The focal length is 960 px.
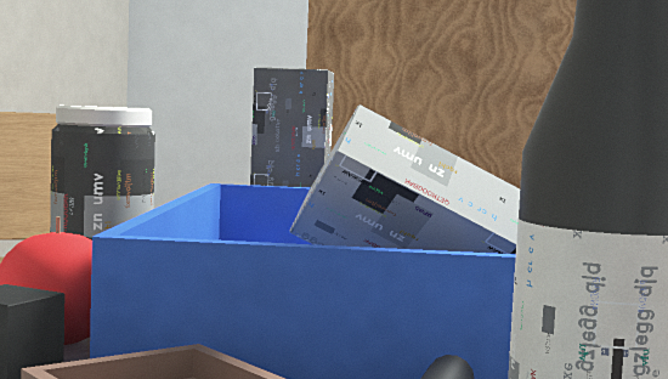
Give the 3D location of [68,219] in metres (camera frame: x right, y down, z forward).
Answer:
(-0.208, 0.023, 0.753)

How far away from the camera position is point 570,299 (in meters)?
0.304

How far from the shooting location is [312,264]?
0.522 meters

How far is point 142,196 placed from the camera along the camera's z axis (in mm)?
770

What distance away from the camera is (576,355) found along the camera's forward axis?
0.996 feet

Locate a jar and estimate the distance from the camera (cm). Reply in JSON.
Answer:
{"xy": [101, 168], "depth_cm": 74.7}

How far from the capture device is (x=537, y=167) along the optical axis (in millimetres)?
314

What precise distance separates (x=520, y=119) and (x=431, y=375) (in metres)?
0.732

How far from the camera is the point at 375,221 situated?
571 mm

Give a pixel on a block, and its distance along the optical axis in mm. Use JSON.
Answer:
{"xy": [4, 332], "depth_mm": 492}

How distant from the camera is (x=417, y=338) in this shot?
20.61 inches

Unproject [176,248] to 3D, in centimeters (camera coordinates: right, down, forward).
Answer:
(-8.6, 3.2, 52.4)

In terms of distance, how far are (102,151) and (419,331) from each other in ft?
1.097

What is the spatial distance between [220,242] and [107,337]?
0.082 meters

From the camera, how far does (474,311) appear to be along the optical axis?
521 mm
